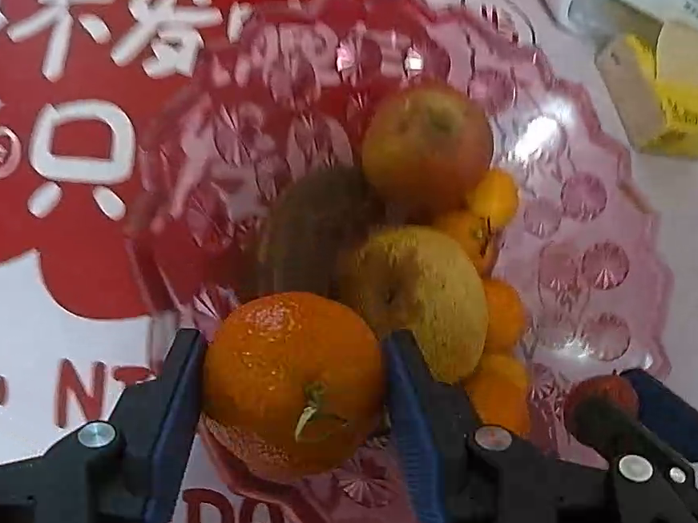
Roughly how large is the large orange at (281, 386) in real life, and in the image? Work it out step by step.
Real span ≈ 3.9 cm
Edge pixels: (203, 386), (384, 386)
Span in pixels = 384 - 203 = 181 px
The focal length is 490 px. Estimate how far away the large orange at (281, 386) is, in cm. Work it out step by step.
Distance = focal length · real span / span in pixels = 490 · 3.9 / 181 = 10.6 cm
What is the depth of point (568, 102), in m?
0.253
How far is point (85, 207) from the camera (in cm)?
23.3
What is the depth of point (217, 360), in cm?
10.4
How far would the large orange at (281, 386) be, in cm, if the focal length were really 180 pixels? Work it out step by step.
Distance = focal length · real span / span in pixels = 180 · 3.9 / 181 = 3.9 cm
